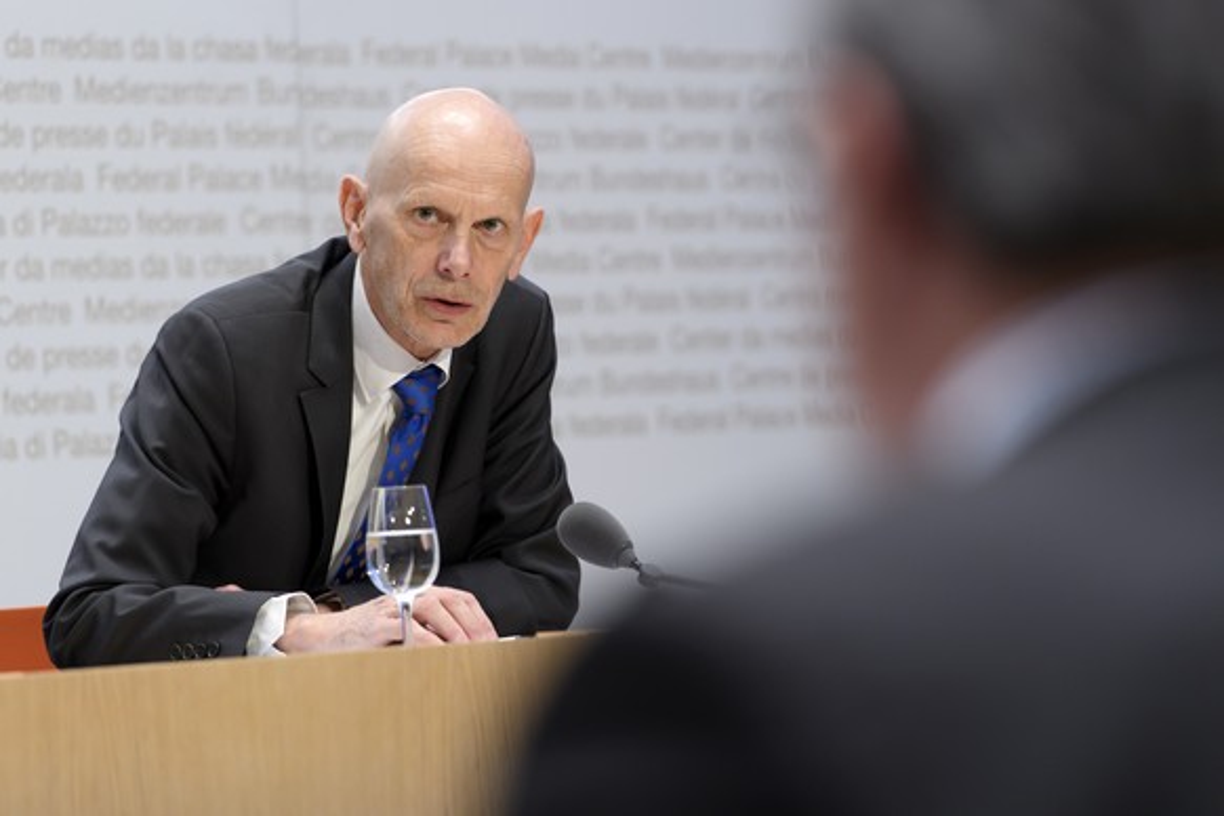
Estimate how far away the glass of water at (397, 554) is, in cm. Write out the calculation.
Edge pixels: (398, 485), (407, 644)
Physical size across the line of sight ≈ 19.7 cm
Apparent size = sqrt((407 - 398)^2 + (644 - 485)^2) = 159 px
Focal length ≈ 4090 px
Depth = focal length * physical size / apparent size = 4090 * 19.7 / 159 = 506.7 cm
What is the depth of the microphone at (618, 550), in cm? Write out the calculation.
Edge pixels: (575, 502), (696, 589)
Physical size across the line of sight ≈ 18.7 cm
Apparent size = sqrt((696 - 575)^2 + (589 - 502)^2) = 149 px
Depth = focal length * physical size / apparent size = 4090 * 18.7 / 149 = 513.3 cm
